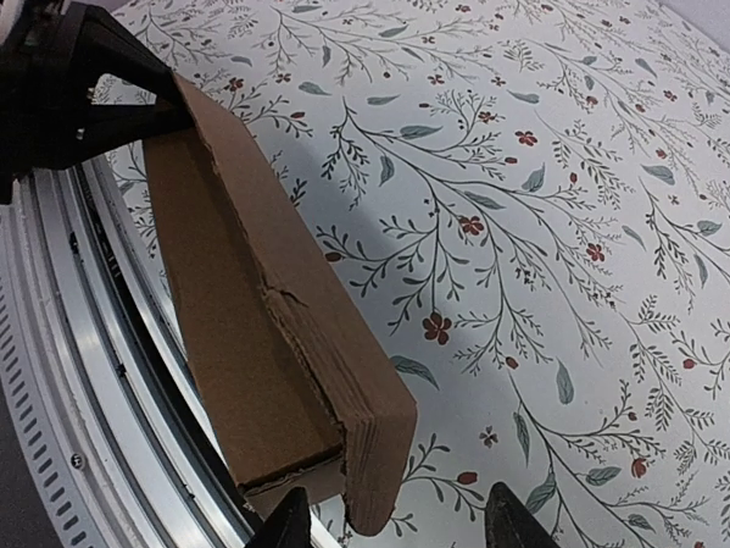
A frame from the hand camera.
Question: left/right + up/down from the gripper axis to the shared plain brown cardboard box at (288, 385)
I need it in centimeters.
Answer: 3.1 cm to the left, 1.3 cm up.

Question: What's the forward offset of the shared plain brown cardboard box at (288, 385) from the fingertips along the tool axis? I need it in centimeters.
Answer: ~3.1 cm.

